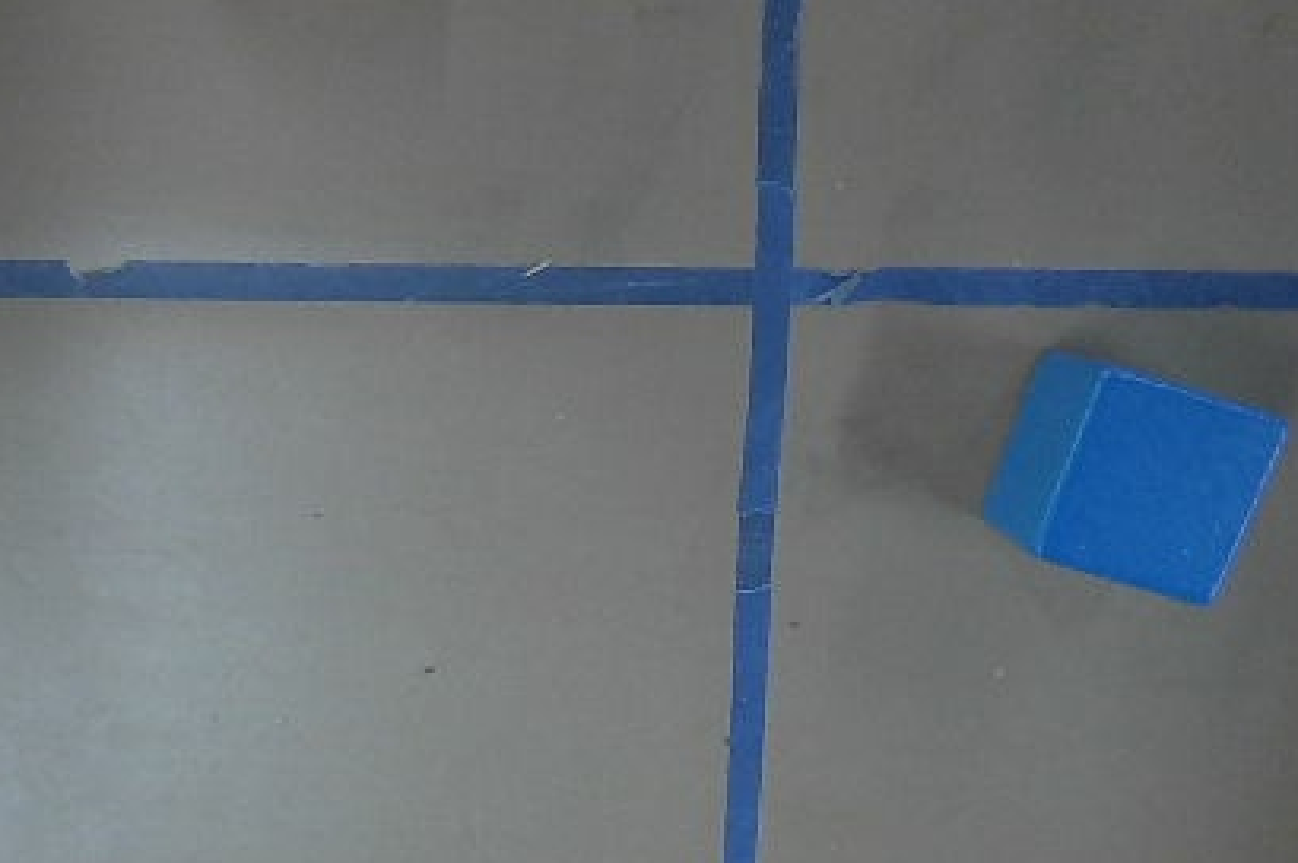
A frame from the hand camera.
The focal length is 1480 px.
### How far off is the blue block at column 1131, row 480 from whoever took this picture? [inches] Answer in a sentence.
The blue block at column 1131, row 480 appears at a camera distance of 14.1 inches.

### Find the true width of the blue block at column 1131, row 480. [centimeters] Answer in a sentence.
The real-world width of the blue block at column 1131, row 480 is close to 6.3 centimeters.

